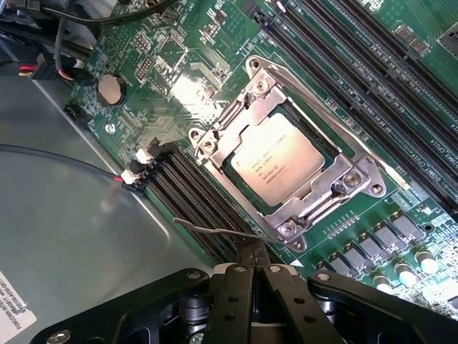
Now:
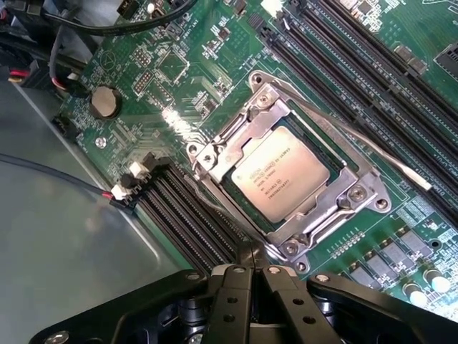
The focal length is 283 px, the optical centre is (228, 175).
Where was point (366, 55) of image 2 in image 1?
[365, 37]
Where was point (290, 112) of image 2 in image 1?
[286, 98]
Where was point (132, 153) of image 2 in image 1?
[139, 138]
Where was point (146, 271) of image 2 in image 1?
[156, 248]
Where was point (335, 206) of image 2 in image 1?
[329, 192]
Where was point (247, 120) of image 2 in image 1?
[244, 107]
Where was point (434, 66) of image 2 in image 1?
[436, 47]
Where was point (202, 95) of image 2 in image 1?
[201, 81]
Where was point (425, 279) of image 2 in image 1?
[416, 260]
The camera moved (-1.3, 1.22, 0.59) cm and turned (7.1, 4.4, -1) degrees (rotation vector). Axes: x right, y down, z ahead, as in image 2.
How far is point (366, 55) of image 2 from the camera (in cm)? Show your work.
Same point in image 1: (365, 37)
Lens distortion: small
With the camera's turn undone = (365, 37) rotated by (-7.1, -4.4, 1) degrees = (335, 84)
Parallax in x = 335 − 366 = -31 px
Pixels from centre = 335 − 228 = 107 px
Depth = (focal length × move right − pixels from centre × move ahead) ÷ parallax = (283 × (-1.3) − 107 × 0.59) ÷ (-31) = (-367.9 − 63.13) ÷ (-31) = -431.03 ÷ (-31) = 13.9 cm
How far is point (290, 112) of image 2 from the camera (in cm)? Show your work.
Same point in image 1: (286, 98)
Lens distortion: small
With the camera's turn undone = (286, 98) rotated by (-7.1, -4.4, 1) degrees = (263, 136)
Parallax in x = 263 − 290 = -27 px
Pixels from centre = 263 − 228 = 35 px
Depth = (focal length × move right − pixels from centre × move ahead) ÷ parallax = (283 × (-1.3) − 35 × 0.59) ÷ (-27) = (-367.9 − 20.65) ÷ (-27) = -388.55 ÷ (-27) = 14.4 cm
